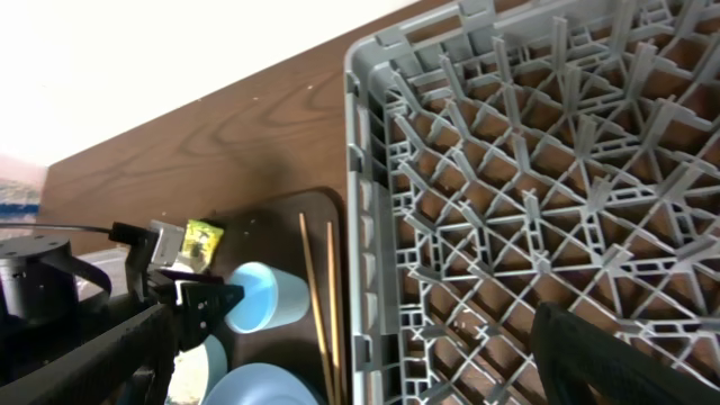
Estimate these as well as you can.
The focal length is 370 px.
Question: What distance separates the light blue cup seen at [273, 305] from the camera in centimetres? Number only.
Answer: 39

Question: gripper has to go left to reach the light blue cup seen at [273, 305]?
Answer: yes

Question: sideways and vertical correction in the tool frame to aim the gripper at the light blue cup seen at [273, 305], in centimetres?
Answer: left: 9 and down: 19

